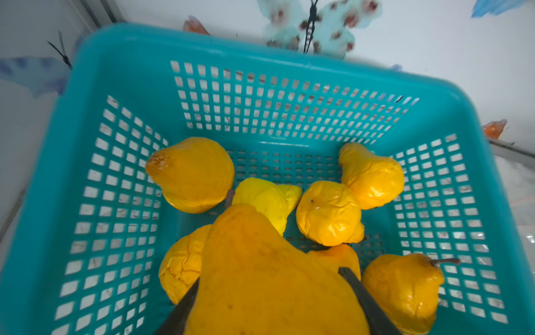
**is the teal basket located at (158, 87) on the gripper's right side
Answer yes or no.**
No

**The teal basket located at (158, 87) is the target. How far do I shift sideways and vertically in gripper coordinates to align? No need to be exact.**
4 inches left; 3 inches up.

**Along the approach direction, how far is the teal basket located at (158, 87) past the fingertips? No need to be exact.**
5 inches forward.

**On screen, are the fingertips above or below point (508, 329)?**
Above.

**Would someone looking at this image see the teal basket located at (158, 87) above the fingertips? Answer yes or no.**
Yes.

